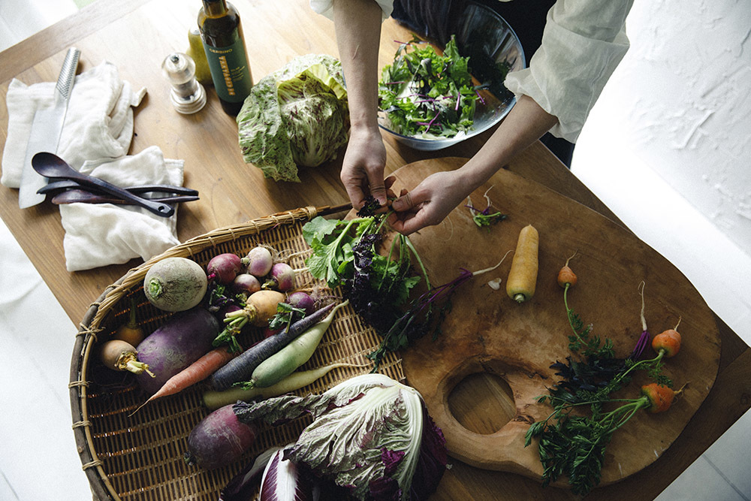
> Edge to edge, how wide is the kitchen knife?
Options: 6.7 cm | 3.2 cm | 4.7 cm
4.7 cm
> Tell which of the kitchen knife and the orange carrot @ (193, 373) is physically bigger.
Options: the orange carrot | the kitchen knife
the kitchen knife
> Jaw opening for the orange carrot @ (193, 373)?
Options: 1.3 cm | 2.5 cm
2.5 cm
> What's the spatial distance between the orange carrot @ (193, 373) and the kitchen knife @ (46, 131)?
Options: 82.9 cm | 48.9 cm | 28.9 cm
48.9 cm
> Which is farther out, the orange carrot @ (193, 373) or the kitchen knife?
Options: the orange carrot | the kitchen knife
the kitchen knife
